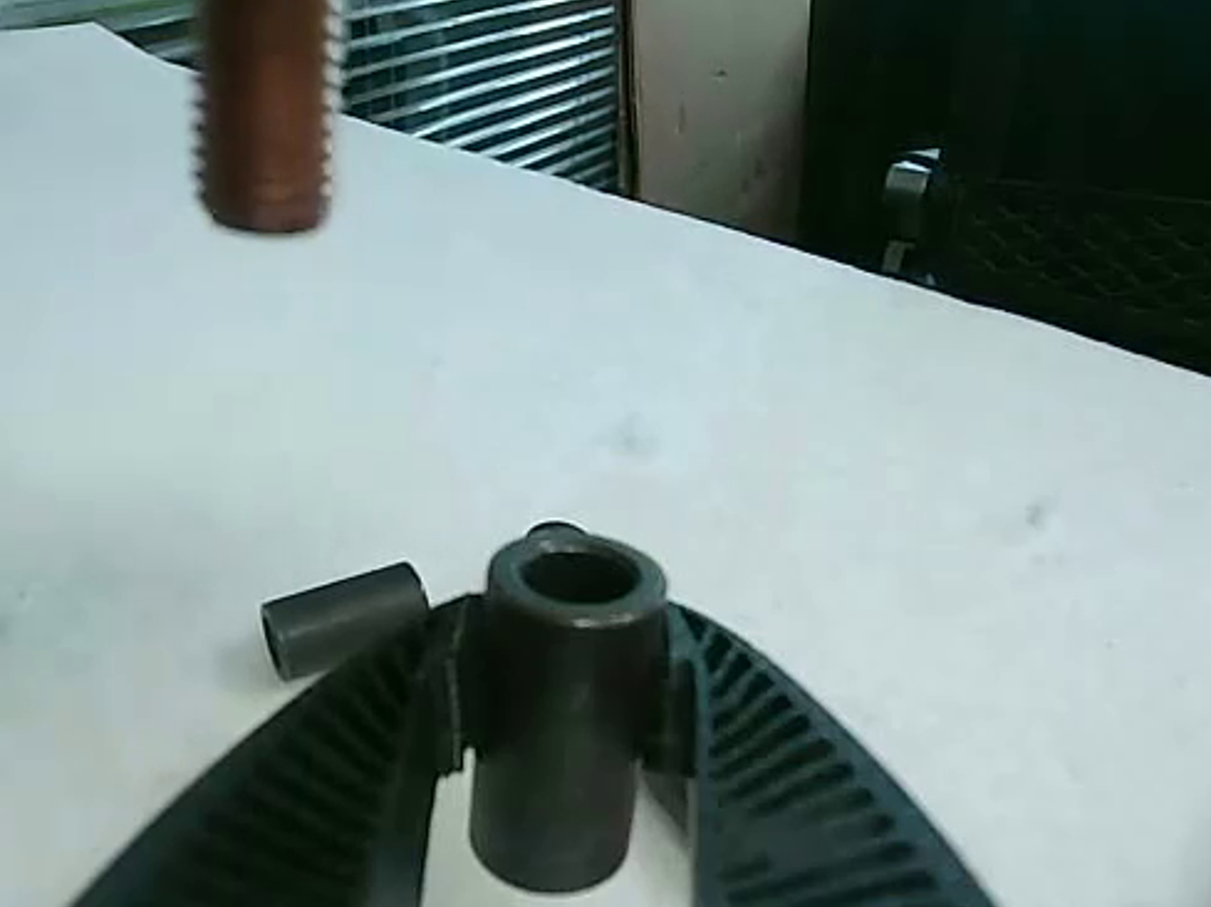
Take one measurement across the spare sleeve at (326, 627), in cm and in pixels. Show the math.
Physical size ≈ 3.6 cm
Endpoints: (269, 644), (426, 598)
Size in pixels = √((426 - 269)² + (644 - 598)²) = 164 px
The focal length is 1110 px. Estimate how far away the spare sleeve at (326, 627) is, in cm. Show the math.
Distance from the camera = focal length · physical size / size in pixels = 1110 · 3.6 / 164 = 24.4 cm
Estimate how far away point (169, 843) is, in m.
0.089
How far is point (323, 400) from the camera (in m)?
0.347
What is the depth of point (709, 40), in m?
1.423
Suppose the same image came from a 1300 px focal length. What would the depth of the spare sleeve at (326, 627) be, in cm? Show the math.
Distance from the camera = focal length · physical size / size in pixels = 1300 · 3.6 / 164 = 28.5 cm
